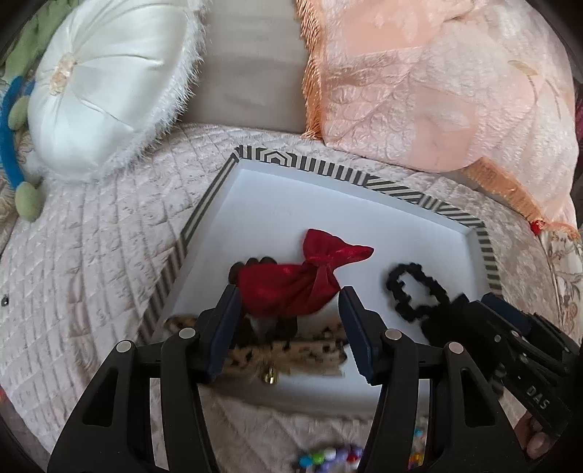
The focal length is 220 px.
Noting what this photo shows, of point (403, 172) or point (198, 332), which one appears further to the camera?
point (403, 172)

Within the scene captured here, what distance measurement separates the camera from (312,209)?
23.5 centimetres

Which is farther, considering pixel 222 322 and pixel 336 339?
pixel 336 339

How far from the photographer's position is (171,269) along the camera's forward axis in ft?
0.508

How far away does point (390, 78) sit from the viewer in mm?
220

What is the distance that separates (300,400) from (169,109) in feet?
1.077

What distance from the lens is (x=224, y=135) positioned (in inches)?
12.86

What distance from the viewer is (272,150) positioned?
0.754 feet

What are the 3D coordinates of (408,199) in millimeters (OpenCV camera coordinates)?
(140, -46, 234)

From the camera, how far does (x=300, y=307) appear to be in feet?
0.512

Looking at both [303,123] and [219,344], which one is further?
[303,123]

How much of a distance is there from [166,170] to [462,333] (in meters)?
0.379

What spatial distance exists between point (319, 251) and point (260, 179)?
0.378ft

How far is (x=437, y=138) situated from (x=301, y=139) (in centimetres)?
21.9

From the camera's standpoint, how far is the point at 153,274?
0.182m

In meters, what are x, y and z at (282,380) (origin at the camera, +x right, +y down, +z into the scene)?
(-0.004, 0.105, 0.143)

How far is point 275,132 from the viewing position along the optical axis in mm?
351
